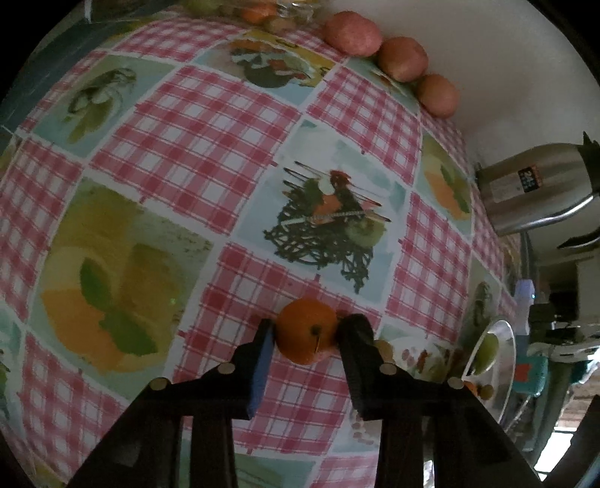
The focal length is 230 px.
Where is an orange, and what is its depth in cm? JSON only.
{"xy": [306, 332], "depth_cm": 11.3}
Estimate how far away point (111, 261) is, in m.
0.10
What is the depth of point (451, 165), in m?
0.24
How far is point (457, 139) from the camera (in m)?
0.28
